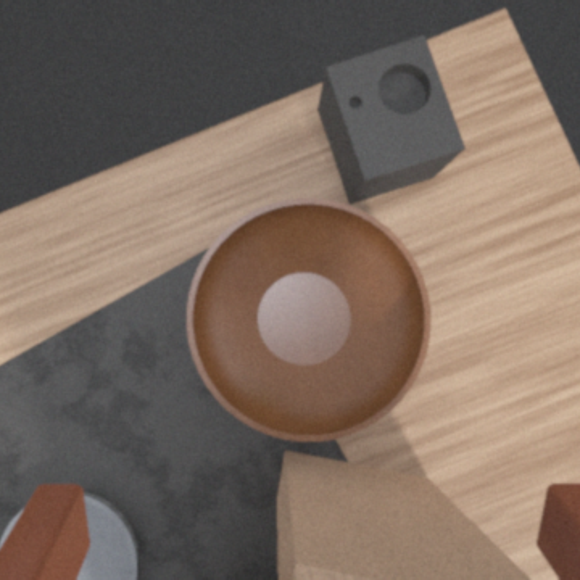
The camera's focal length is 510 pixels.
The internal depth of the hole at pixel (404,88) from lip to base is 1.0 cm.
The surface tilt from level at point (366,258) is 36 deg.
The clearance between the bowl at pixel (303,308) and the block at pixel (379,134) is 1.1 cm.
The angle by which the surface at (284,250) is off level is 28 deg.
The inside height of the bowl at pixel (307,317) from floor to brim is 3.4 cm.
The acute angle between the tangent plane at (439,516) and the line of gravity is 0 deg.
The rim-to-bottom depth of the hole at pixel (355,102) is 0.5 cm.
